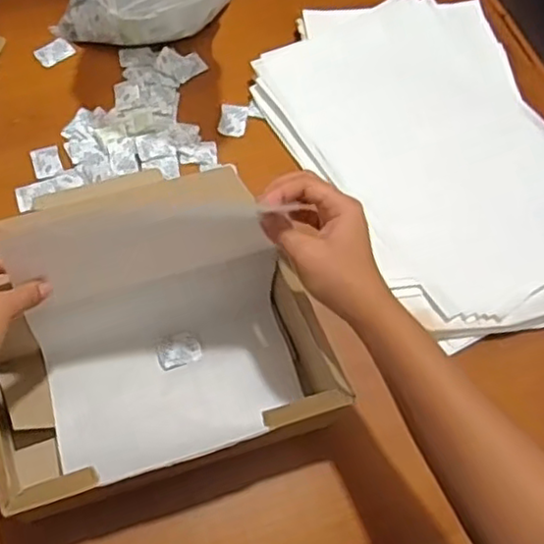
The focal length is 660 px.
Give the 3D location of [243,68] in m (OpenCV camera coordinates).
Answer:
(-0.036, -0.238, 0.751)

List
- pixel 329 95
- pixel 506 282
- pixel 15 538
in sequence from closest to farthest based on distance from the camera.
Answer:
pixel 15 538
pixel 506 282
pixel 329 95

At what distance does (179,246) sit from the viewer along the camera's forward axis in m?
0.626

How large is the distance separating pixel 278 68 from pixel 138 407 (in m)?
0.397

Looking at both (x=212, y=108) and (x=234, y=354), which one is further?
(x=212, y=108)

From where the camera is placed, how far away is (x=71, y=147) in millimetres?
669

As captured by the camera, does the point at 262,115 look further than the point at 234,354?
Yes

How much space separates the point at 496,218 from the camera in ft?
2.279

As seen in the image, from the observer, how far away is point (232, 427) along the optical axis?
0.577m

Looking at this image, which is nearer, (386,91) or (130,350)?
(130,350)

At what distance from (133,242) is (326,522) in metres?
0.298

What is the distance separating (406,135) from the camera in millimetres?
727

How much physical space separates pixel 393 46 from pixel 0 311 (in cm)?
55.6

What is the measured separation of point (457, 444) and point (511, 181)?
0.377 metres

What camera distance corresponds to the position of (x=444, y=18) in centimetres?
79.9

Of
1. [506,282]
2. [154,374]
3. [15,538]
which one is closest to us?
[15,538]

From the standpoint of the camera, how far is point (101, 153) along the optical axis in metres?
0.668

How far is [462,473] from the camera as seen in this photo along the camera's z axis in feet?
1.393

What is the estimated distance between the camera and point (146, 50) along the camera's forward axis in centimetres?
73.6

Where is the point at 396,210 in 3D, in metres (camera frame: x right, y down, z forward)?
(0.119, -0.063, 0.677)

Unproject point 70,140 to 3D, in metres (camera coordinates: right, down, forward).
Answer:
(-0.218, -0.142, 0.673)

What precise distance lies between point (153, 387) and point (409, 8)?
0.538 m

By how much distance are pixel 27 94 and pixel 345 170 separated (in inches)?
14.16
